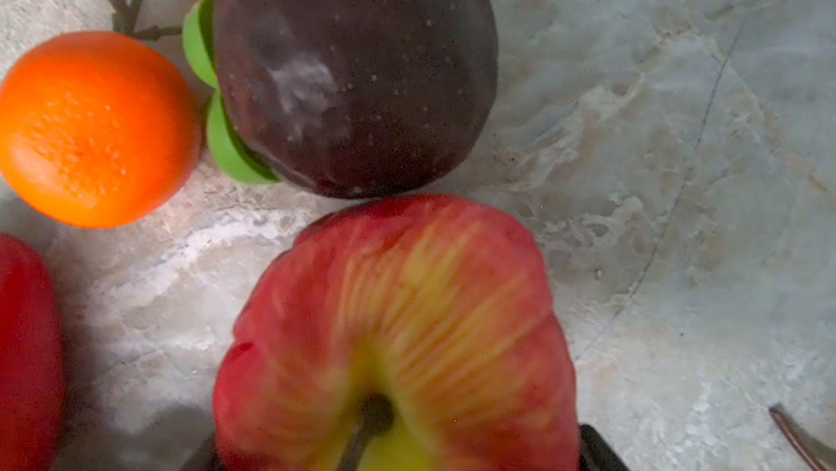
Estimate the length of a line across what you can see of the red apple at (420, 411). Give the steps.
True size ≈ 5.5 cm
Edges: (217, 426), (576, 400)
Size in pixels = sqrt((576 - 217)^2 + (426 - 400)^2) = 360 px
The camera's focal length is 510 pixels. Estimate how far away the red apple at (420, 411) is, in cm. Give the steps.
Distance from the camera = focal length * true size / size in pixels = 510 * 5.5 / 360 = 7.8 cm
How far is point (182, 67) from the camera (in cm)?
14.3
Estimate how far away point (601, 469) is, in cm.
8.0
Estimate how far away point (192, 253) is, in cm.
14.3
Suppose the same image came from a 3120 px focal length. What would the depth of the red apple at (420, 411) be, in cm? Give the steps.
Distance from the camera = focal length * true size / size in pixels = 3120 * 5.5 / 360 = 47.7 cm
